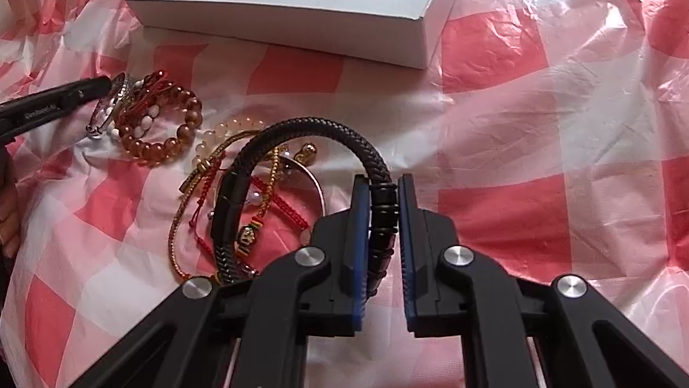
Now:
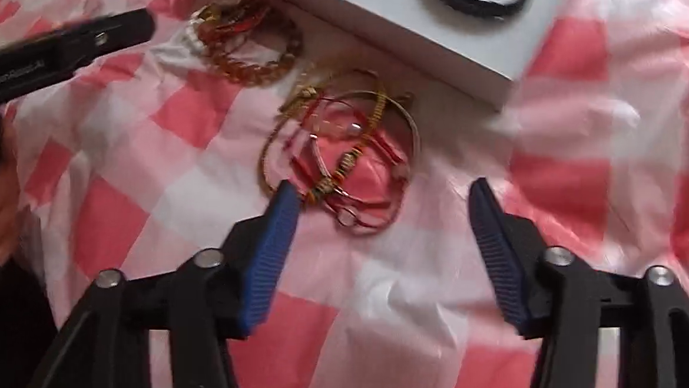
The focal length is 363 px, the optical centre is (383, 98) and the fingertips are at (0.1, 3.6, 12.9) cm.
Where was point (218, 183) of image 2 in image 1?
[133, 272]
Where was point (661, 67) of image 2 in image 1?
[610, 38]
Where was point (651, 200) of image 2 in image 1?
[630, 211]
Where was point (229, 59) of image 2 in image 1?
[136, 142]
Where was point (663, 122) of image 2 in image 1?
[626, 107]
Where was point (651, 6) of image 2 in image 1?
out of view
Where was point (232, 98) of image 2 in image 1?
[143, 182]
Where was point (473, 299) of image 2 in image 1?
[406, 380]
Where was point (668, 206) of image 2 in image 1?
[655, 210]
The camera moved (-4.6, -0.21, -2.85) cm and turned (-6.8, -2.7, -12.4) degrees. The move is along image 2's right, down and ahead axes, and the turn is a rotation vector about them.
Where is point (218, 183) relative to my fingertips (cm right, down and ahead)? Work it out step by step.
In image 1: (133, 272)
Lens distortion: too large to triangulate
Estimated depth ~ 18.1 cm
Right of the camera ~ -9.1 cm
Down from the camera ~ 4.6 cm
From the fingertips = (right, down, depth) - fingertips = (-9.1, 4.6, 18.1) - (0.1, 3.6, 12.9) = (-9.2, 1.0, 5.2) cm
Between the fingers? no
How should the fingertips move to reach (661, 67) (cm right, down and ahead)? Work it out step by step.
In image 1: (610, 38)
Lens distortion: too large to triangulate
Estimated depth ~ 18.1 cm
Right of the camera ~ 17.8 cm
Down from the camera ~ -2.0 cm
From the fingertips = (right, down, depth) - fingertips = (17.8, -2.0, 18.1) - (0.1, 3.6, 12.9) = (17.7, -5.6, 5.2) cm
Between the fingers? no
